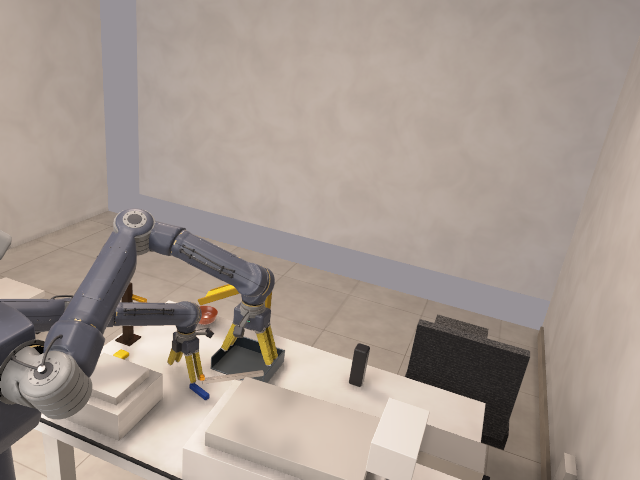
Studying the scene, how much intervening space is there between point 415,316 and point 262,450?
9.324 ft

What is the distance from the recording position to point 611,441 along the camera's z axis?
1874 millimetres

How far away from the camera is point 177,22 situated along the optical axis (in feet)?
16.361

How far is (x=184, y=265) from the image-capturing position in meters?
4.383

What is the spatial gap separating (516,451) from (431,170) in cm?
248.8

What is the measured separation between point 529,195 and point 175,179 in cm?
355.8

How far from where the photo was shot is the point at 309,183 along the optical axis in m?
5.047

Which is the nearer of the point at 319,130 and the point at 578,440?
the point at 578,440

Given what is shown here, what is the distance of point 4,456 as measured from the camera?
121.5cm

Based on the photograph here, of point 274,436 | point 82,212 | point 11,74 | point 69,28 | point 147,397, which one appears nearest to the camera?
point 274,436

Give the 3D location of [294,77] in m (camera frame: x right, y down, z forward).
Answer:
(-0.234, -1.490, 4.751)

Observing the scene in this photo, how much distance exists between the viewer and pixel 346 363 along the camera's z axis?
2057 millimetres

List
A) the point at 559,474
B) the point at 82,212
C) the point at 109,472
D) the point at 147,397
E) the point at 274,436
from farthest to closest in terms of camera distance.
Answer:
the point at 82,212 → the point at 109,472 → the point at 559,474 → the point at 147,397 → the point at 274,436

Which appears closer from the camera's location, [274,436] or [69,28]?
[274,436]

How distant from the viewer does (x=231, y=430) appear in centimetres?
141.5

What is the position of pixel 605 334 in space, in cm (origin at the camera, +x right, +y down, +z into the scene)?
(126.5, 41.9, 229.6)

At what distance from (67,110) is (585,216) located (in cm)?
420.4

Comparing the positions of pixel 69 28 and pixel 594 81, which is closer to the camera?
pixel 594 81

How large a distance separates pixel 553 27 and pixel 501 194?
133.9cm

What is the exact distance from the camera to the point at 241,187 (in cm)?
533.6

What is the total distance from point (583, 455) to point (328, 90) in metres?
3.526

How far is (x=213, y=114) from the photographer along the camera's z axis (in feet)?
16.977

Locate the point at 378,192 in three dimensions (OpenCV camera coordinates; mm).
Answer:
(545, -442, 4825)
